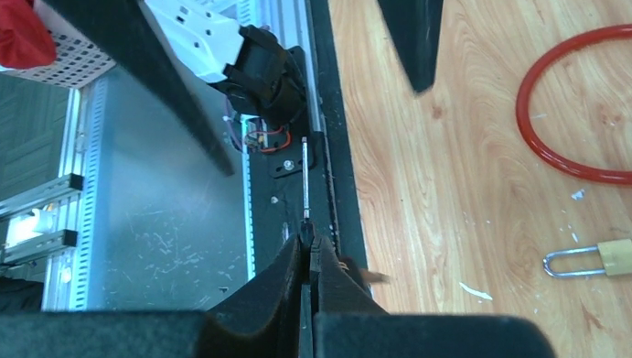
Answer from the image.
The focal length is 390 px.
Input: How much distance lies between the surface at x=567, y=211 and the surface at x=303, y=264, point to point? Give it in cm. Digits only.
Output: 35.8
Input: How much distance lies between the surface at x=277, y=179 and the surface at x=518, y=192, point to point? Give it in cm. Digits only.
Output: 30.0
Input: How much distance lies between the surface at x=30, y=169 and the surface at x=70, y=10, point to point? Give it in cm. Digits only.
Output: 296.5
Input: What is the distance between the camera and the surface at x=399, y=258? Give it in cm. Digits only.
Output: 43.8
Input: Camera distance of the surface at x=277, y=179? Give it in cm. Digits only.
Output: 54.6
Input: Could you estimate how far the surface at x=567, y=211 is from the camera? Give it in cm. Digits only.
Output: 37.4
Input: Is the surface at x=518, y=192 located more distant from the camera compared to the surface at x=30, y=169?
Output: No
